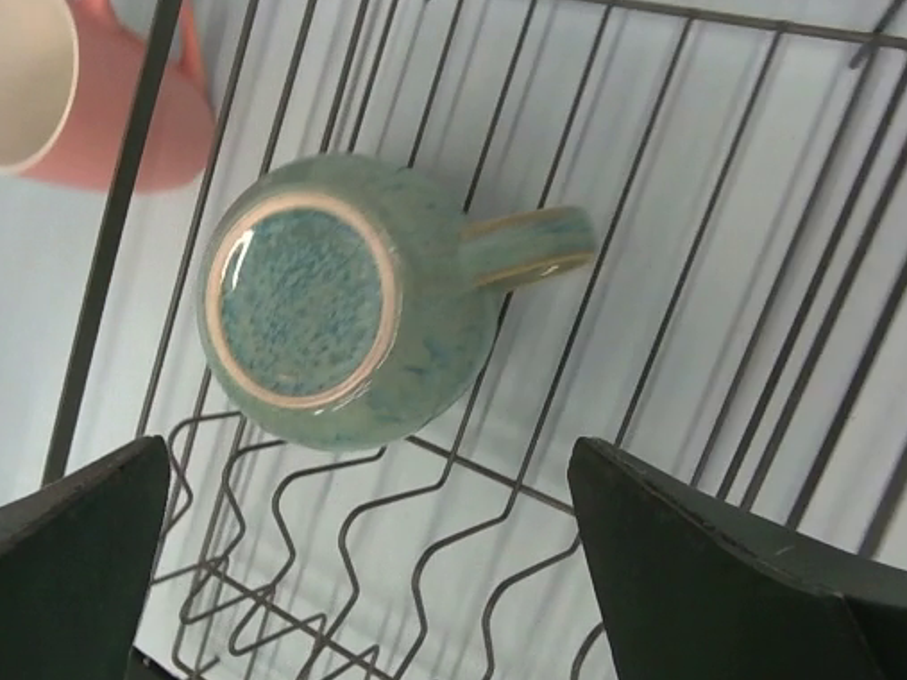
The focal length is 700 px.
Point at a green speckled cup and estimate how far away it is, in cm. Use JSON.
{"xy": [351, 289], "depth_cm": 22.3}
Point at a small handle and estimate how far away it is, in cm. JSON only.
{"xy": [514, 251], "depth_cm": 22.1}
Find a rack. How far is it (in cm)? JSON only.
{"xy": [383, 609], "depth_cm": 33.9}
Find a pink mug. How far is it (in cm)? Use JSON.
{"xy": [45, 65], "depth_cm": 33.1}
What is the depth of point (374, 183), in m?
0.22
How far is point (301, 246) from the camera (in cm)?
23.0
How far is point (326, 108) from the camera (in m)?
0.34
